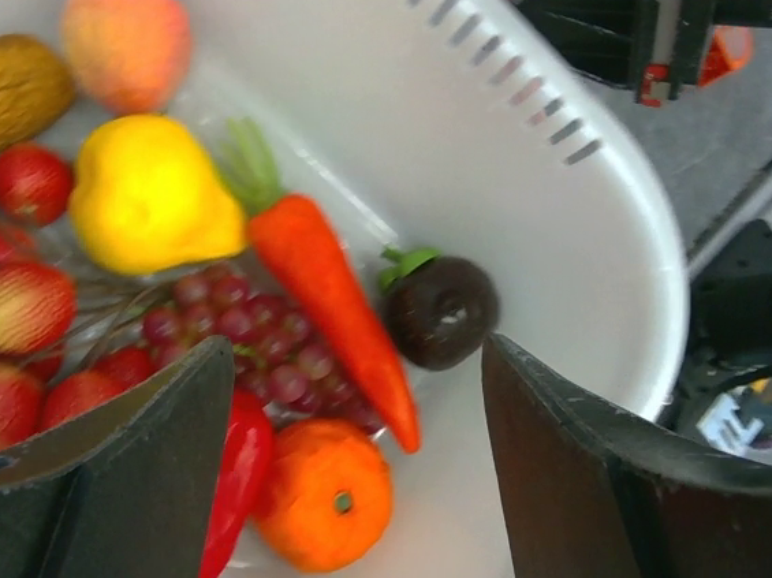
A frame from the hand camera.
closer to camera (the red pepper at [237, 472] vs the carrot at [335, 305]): the red pepper
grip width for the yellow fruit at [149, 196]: 0.069 m
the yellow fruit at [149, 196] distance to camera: 0.259 m
